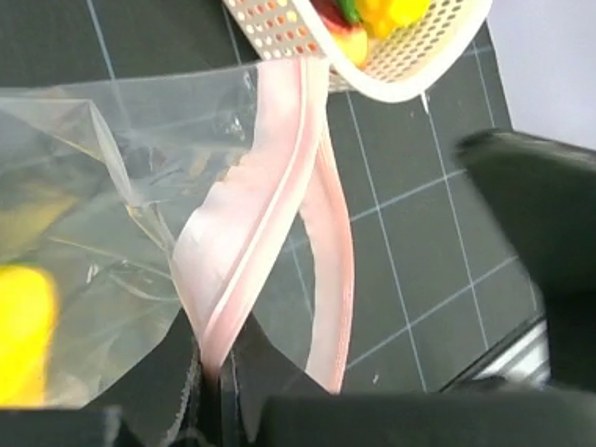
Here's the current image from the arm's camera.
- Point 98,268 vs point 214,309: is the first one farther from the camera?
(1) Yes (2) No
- 1
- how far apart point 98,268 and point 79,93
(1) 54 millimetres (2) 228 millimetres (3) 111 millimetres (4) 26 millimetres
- 3
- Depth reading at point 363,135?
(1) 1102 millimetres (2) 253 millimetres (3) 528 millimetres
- 3
